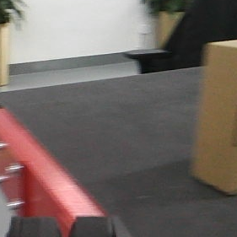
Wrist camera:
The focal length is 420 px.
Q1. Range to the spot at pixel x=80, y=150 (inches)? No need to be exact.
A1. 25in

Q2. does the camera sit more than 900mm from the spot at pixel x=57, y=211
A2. No

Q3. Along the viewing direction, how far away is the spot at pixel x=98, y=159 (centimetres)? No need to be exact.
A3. 62cm

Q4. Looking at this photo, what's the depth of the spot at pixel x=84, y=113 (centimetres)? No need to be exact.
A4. 79cm

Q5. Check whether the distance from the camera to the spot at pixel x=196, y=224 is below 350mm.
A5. No

